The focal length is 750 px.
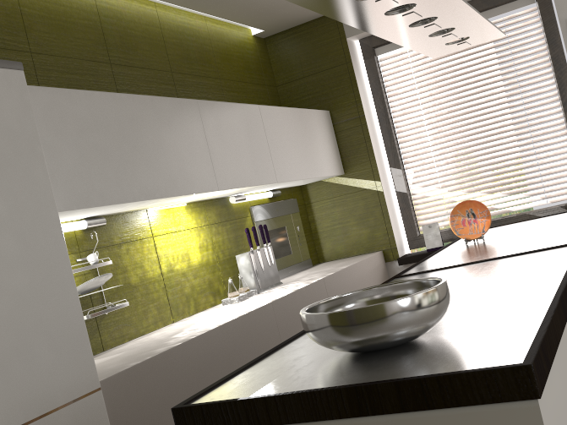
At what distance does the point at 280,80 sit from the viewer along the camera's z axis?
5.12 metres

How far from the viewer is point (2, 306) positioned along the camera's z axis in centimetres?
198

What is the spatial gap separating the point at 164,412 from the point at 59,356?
0.52 m

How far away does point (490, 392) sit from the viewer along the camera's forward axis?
3.79 feet

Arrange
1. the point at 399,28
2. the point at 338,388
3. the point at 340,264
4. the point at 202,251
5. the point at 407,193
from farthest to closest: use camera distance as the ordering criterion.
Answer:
the point at 407,193 > the point at 340,264 > the point at 202,251 > the point at 399,28 > the point at 338,388

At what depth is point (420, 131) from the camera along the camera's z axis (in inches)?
195

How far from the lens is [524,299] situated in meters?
1.70

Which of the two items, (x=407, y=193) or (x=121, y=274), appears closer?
(x=121, y=274)

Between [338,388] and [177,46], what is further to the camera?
[177,46]

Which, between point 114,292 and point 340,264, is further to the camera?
point 340,264

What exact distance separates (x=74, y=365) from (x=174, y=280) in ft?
4.54

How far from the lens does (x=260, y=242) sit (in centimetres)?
439

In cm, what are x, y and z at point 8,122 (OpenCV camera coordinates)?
(-80, -26, 215)

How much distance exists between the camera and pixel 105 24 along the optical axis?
3503mm

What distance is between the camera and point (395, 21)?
8.31 ft

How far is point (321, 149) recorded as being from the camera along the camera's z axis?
4.70 m

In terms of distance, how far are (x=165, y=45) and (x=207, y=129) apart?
749 mm

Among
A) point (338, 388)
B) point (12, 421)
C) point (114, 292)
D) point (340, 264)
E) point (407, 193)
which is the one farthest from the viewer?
point (407, 193)

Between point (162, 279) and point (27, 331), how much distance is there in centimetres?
143

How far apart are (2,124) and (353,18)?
43.4 inches

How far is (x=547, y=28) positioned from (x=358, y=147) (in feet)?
4.35

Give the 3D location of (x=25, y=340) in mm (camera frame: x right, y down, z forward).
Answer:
(-707, 352, 2023)

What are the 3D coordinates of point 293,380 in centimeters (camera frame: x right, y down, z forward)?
(2, 32, 141)
